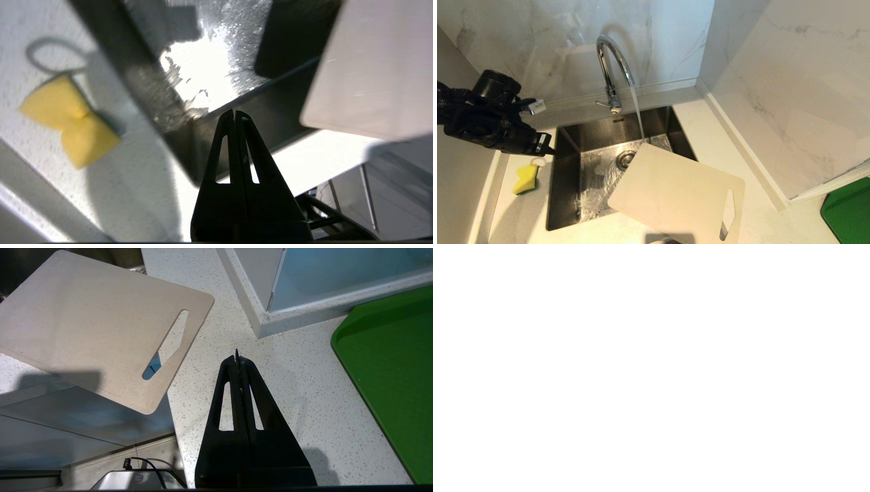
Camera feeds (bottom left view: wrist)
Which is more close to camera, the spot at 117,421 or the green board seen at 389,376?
The green board seen at 389,376.
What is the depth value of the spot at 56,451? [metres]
Approximately 0.801 m.
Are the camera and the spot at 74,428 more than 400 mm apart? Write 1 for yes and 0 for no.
1
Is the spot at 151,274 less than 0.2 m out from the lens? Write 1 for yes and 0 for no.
0
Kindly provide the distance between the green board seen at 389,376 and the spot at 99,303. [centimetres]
Approximately 52.2 cm.
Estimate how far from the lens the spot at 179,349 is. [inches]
Approximately 14.5 in.
